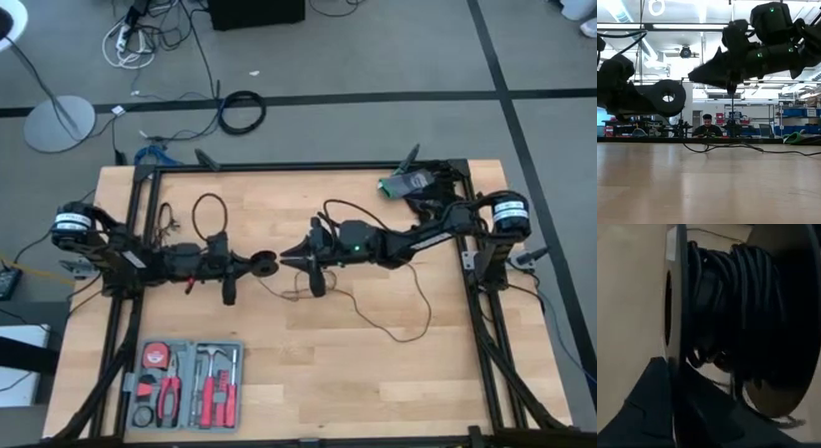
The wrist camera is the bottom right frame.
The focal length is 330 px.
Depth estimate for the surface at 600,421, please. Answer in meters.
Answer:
0.174
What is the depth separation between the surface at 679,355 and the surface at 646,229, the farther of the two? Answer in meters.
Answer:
0.334
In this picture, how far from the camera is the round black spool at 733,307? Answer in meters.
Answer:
0.107
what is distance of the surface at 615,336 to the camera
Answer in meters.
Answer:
0.234
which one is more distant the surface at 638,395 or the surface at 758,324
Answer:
surface at 758,324
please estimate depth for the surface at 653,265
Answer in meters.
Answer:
0.348
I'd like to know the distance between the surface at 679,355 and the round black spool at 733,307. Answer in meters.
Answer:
0.025
